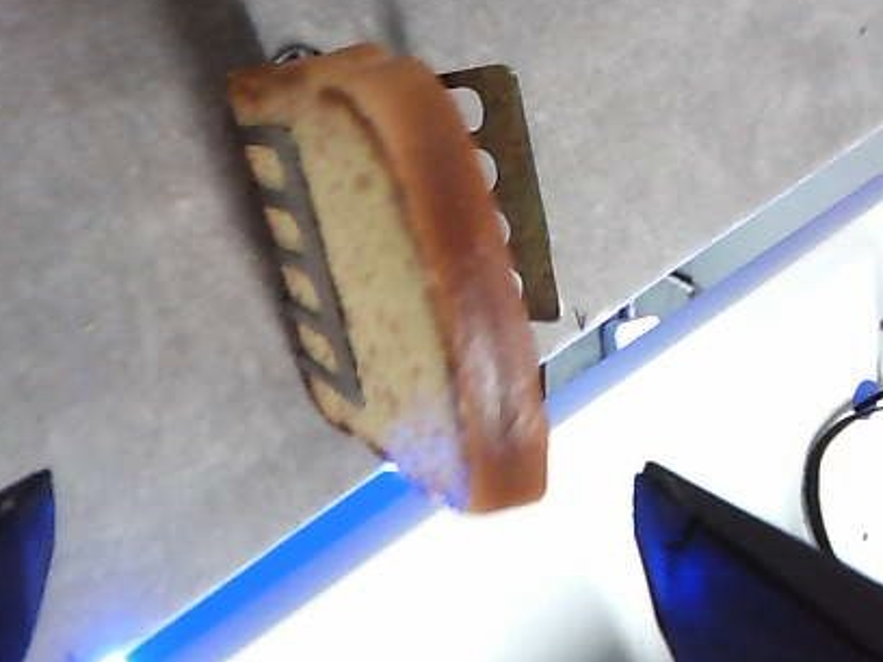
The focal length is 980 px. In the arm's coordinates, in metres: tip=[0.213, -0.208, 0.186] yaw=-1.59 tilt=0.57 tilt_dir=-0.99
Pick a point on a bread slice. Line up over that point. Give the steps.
Bread slice: pixel (405, 308)
Going straight down, the gripper lands at: (346, 498)
Gap right in the picture ≈ 0.052 m
Gap up in the picture ≈ 0.021 m
Picture right, in the arm's axes = (cos(yaw), sin(yaw)) = (cos(-1.59), sin(-1.59)) = (-0.019, -1.000)
Picture up, in the arm's axes = (-sin(yaw), cos(yaw)) = (1.000, -0.019)
Move = gap right × picture right + gap up × picture up = 0.052 × (-0.019, -1.000) + 0.021 × (1.000, -0.019) = (0.020, -0.052) m
Target = tip + move = (0.213, -0.208) + (0.020, -0.052) = (0.233, -0.260) m
Length of the move = √(0.020² + (-0.052)²) = 0.056 m
Already lined up (within 0.02 m)? 0.056 ≥ 0.02, so no
